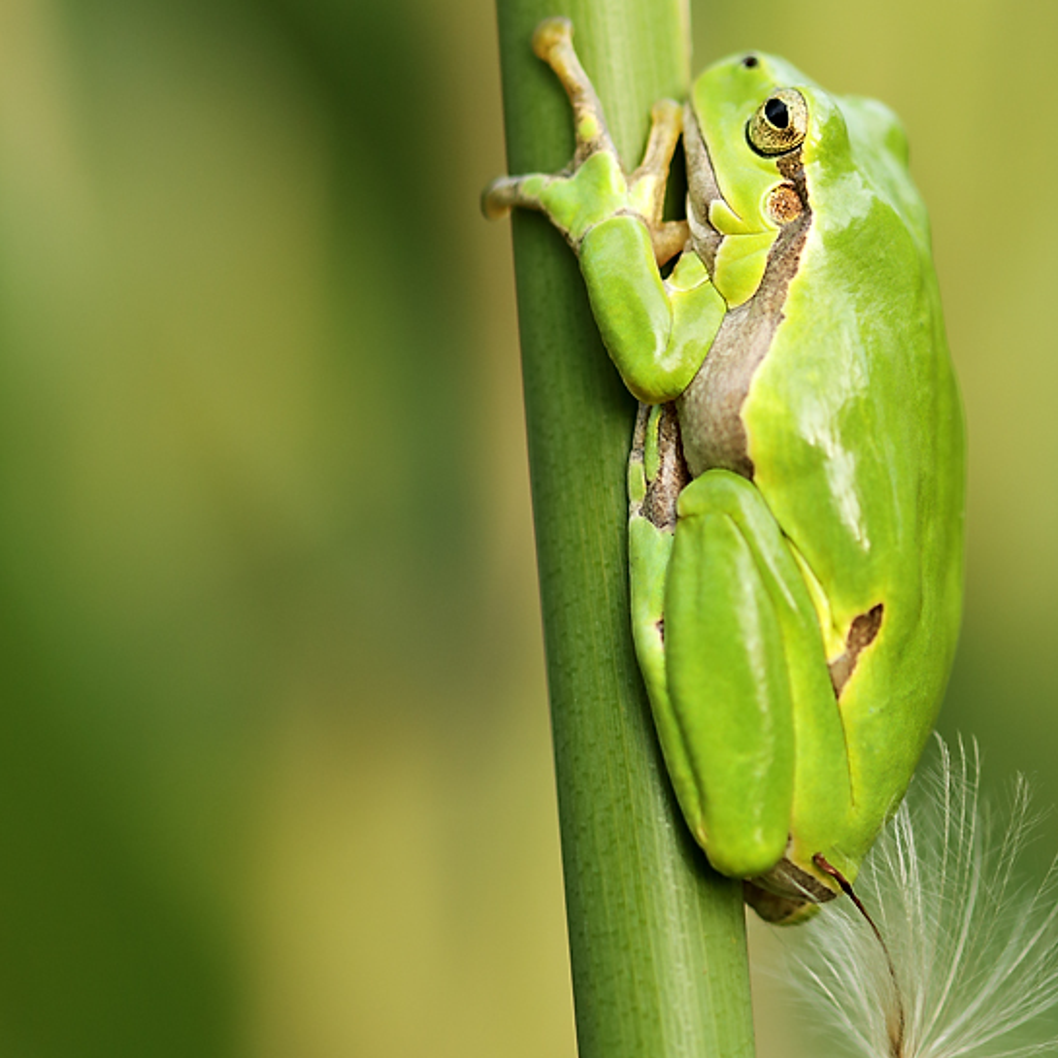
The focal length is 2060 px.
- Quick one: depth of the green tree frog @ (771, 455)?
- 0.092 metres
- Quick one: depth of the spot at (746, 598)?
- 0.090 metres
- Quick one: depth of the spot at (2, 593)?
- 0.126 metres
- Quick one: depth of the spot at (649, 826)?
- 0.079 metres
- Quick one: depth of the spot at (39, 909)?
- 0.127 metres
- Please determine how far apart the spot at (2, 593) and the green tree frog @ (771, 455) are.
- 0.055 metres
